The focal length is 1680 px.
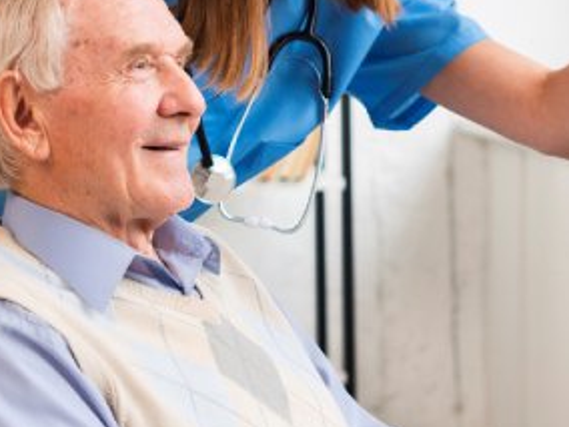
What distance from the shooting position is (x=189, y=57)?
150cm

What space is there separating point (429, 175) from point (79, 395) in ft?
7.44

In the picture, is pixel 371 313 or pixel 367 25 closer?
pixel 367 25

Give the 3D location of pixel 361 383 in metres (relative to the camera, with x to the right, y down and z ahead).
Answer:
(0.16, 0.35, 3.49)

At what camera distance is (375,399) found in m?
3.49

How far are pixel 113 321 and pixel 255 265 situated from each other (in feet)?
6.86

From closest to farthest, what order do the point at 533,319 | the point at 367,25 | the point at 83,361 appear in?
the point at 83,361
the point at 367,25
the point at 533,319

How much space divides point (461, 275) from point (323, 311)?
32cm

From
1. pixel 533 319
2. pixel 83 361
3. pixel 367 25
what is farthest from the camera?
pixel 533 319

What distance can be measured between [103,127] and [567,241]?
163cm

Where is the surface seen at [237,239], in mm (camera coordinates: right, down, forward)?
(-95, 53, 3395)

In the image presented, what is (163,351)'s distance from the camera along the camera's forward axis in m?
1.32

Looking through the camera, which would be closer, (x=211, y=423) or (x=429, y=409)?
(x=211, y=423)

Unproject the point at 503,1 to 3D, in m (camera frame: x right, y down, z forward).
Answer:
(0.44, -0.43, 3.36)

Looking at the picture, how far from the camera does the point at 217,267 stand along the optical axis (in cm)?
149

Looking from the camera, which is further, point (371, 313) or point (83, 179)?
point (371, 313)

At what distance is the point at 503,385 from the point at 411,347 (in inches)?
9.1

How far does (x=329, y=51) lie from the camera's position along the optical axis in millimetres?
1729

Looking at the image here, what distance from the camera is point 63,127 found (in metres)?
1.31

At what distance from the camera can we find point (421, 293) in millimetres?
3461

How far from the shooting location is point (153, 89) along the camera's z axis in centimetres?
132

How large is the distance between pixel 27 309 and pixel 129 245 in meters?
0.17

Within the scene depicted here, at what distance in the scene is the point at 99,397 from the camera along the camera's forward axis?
121 cm
